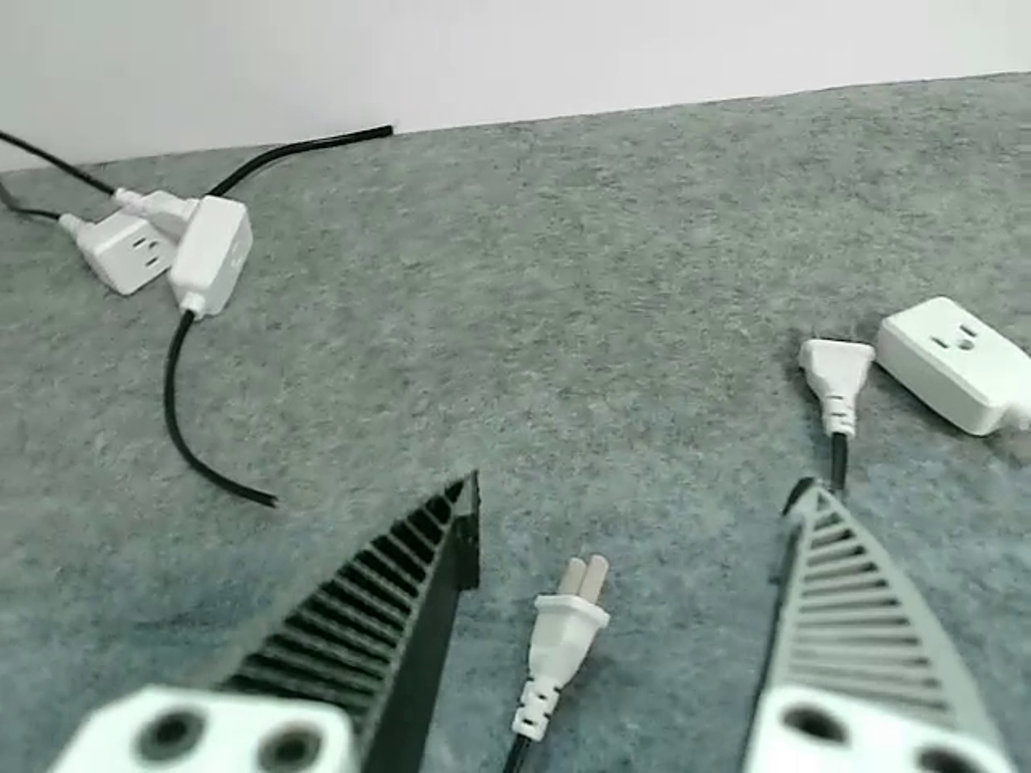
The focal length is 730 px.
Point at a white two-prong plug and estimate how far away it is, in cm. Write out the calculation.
Pixel: (571, 619)
Endpoints: (520, 700), (602, 558)
Apparent size = √((602 − 520)² + (700 − 558)²) = 164 px
Actual size ≈ 4.6 cm
Depth = focal length × actual size ÷ apparent size = 730 × 4.6 ÷ 164 = 20.5 cm
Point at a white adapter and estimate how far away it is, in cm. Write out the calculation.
Pixel: (960, 366)
Endpoints: (931, 408), (989, 327)
Apparent size = √((989 − 931)² + (408 − 327)²) = 100 px
Actual size ≈ 3.5 cm
Depth = focal length × actual size ÷ apparent size = 730 × 3.5 ÷ 100 = 25.6 cm
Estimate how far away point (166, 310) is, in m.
0.34
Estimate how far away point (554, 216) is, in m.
0.35
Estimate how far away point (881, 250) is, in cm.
31.3
